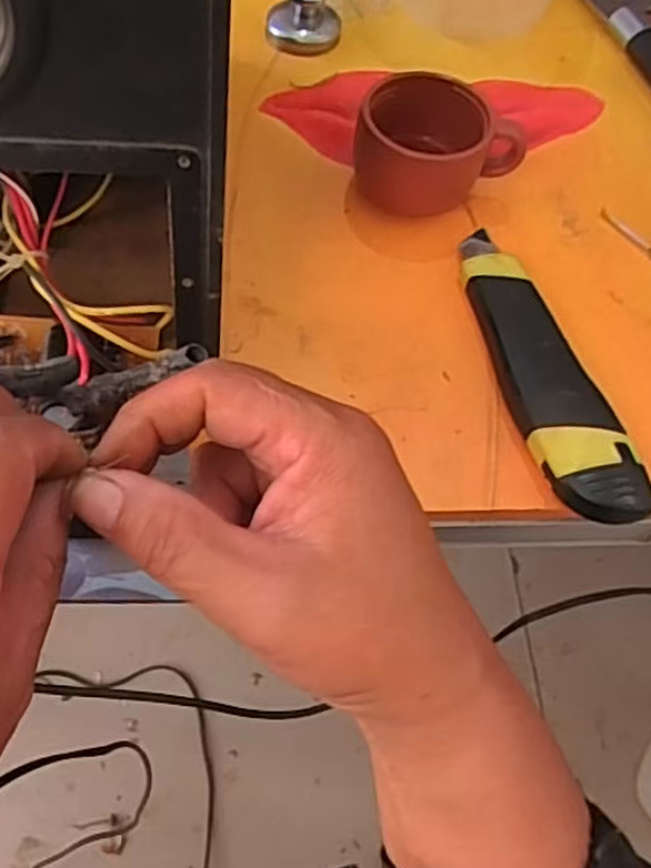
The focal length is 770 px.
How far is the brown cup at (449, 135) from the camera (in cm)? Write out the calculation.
Edge pixels: (354, 144), (525, 144)
Actual span ≈ 8.8 cm
Span in pixels = 525 − 354 = 171 px
Distance = focal length × actual span ÷ span in pixels = 770 × 8.8 ÷ 171 = 39.6 cm
